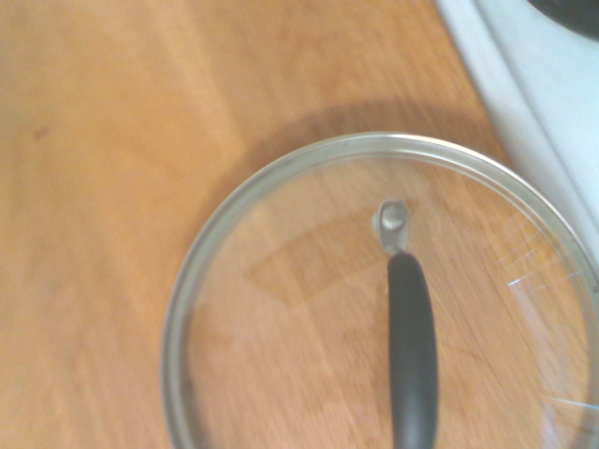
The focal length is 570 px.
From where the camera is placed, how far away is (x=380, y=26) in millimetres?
249

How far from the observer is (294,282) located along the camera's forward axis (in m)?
0.23

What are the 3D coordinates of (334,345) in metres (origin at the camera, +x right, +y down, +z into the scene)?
(0.014, 0.051, 0.228)

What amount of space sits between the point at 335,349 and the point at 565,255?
100mm

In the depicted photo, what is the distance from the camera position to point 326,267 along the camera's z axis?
0.23 metres

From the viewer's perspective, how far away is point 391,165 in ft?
0.78

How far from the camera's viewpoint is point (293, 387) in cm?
22.6

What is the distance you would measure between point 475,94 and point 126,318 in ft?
0.57

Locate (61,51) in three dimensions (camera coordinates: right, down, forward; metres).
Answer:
(-0.104, -0.073, 0.249)

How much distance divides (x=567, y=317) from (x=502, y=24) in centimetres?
12.8

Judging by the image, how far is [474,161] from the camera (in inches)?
9.12

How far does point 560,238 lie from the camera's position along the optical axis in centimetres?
23.2

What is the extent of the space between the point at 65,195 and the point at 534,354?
0.20 meters

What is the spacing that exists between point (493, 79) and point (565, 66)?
0.105ft

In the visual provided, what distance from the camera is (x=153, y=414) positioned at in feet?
0.74

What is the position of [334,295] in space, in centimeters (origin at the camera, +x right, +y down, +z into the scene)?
(1.4, 3.1, 23.1)

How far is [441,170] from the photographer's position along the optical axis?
238 millimetres

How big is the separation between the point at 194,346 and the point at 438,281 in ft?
0.34
